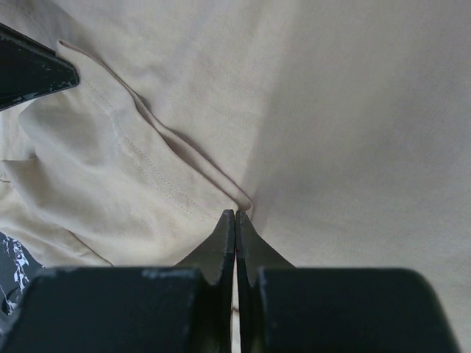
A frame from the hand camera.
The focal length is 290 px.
By how much, and which way, is the cream-white cloth t-shirt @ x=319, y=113 off to the side of the gripper?
=> right: 4.0 centimeters
Would the cream-white cloth t-shirt remain out ahead of the end effector after it moves 4.5 centimeters forward? (yes/no)
=> no
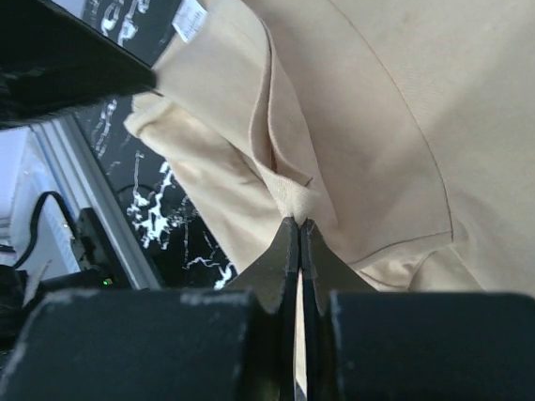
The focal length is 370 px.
By how much, and which way, is the tan cloth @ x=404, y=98 off to the side of the gripper?
=> right: 5.2 centimeters
Would the tan cloth remain out ahead of the end effector after it moves 10 centimeters forward? (yes/no)
=> no
